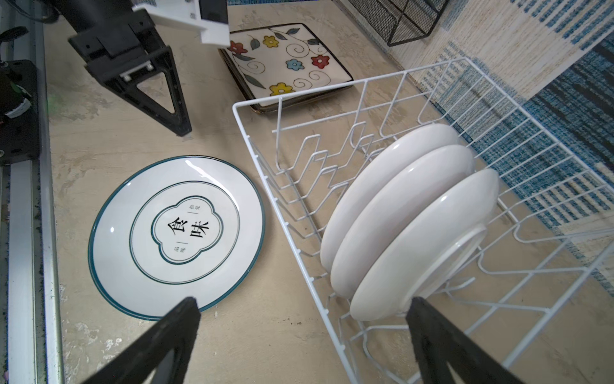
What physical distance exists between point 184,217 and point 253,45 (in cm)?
35.7

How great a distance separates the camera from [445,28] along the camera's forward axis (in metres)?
0.48

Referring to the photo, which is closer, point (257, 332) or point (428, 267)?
point (428, 267)

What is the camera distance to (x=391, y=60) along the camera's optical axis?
1.902 ft

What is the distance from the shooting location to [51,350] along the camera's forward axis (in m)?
0.22

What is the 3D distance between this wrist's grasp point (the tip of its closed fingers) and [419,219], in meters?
0.11

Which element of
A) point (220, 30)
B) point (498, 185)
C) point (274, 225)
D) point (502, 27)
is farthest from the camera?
point (502, 27)

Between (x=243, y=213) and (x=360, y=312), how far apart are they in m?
0.19

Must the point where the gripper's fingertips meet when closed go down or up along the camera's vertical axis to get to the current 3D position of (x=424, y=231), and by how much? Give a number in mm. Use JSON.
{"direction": "up", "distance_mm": 21}

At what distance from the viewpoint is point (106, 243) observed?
25.2cm

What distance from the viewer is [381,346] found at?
0.884 feet

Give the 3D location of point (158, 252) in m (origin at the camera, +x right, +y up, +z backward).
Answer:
(-0.181, -0.074, -0.270)

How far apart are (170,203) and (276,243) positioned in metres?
0.16

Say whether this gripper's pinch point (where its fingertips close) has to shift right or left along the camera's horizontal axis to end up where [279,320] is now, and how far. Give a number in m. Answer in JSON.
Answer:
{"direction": "left", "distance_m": 0.028}

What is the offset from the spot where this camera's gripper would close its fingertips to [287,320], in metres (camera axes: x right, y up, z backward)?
(-0.018, -0.100, -0.171)

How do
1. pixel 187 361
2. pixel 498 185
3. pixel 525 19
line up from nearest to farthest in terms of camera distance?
1. pixel 187 361
2. pixel 498 185
3. pixel 525 19

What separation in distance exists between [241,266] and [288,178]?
0.14 metres

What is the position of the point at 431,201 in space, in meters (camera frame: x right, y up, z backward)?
(0.100, -0.009, -0.168)

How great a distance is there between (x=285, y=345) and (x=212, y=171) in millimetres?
238

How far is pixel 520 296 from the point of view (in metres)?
0.33

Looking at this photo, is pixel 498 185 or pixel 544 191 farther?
pixel 544 191

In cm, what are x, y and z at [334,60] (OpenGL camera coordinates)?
(6.4, 25.5, -45.7)

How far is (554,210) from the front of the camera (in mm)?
417

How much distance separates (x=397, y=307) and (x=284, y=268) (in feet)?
0.47

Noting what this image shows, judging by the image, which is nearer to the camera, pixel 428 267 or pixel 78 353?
pixel 428 267

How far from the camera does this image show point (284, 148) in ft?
1.26

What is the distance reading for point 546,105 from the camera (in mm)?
387
